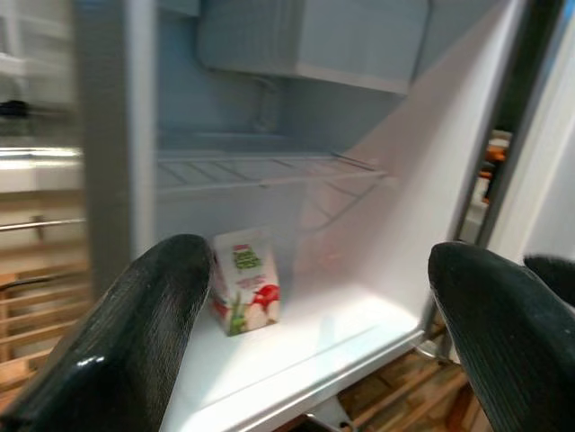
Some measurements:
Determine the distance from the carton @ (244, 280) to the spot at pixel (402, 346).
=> They're about 21.0 cm apart.
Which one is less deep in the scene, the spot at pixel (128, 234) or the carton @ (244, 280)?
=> The spot at pixel (128, 234), I think.
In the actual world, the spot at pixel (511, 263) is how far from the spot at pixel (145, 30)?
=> I'd say 15.9 cm.
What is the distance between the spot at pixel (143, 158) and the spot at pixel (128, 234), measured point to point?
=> Best guess: 3.9 cm.
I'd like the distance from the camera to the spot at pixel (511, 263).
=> Around 7.9 cm.
